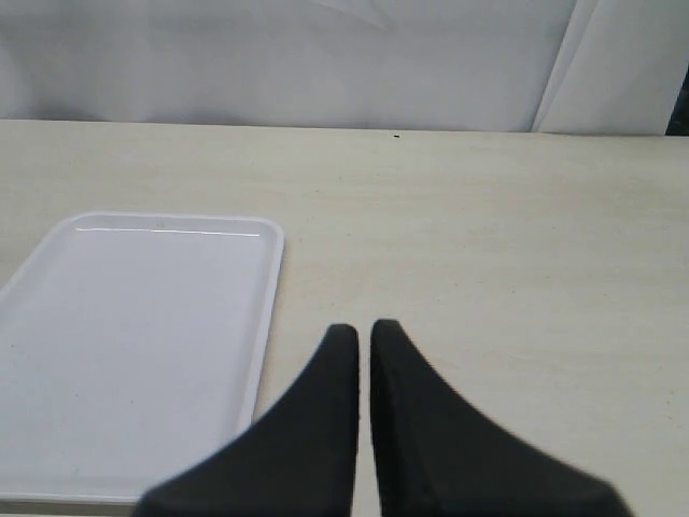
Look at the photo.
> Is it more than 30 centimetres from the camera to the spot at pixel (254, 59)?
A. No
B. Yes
B.
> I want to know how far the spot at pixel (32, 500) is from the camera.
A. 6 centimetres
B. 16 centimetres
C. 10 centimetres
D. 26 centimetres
D.
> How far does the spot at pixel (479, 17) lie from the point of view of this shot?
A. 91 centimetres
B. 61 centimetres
B.
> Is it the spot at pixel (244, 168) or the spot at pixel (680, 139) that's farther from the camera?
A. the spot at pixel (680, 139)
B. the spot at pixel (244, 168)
A.
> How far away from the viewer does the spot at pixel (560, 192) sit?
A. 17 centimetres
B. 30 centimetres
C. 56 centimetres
C.
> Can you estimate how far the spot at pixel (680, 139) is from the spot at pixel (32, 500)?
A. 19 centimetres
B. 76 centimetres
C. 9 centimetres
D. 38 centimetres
B.
